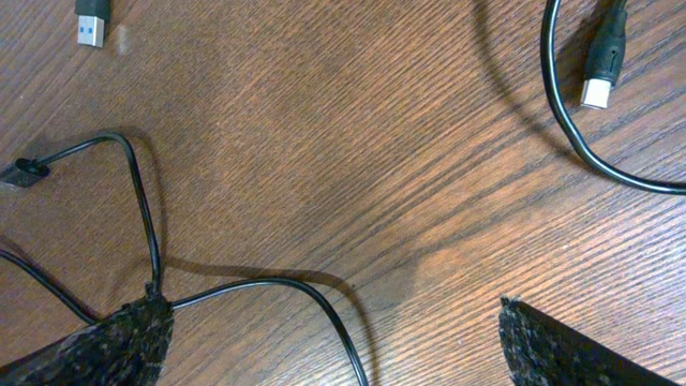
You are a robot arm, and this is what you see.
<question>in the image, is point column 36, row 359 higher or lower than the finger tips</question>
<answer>Lower</answer>
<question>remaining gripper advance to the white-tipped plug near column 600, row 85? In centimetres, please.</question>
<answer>3.9</answer>
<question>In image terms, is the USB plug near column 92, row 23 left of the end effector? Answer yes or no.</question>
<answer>Yes</answer>
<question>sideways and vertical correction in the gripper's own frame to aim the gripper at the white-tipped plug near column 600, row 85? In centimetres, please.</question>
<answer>7.9 right, 5.6 up</answer>
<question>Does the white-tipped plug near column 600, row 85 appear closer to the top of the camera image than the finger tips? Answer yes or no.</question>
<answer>Yes</answer>
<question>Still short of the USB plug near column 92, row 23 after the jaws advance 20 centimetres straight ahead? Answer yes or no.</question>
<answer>No</answer>
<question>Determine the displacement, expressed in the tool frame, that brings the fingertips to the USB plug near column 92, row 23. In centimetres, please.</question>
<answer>11.6 left, 7.3 up, 10.7 forward</answer>
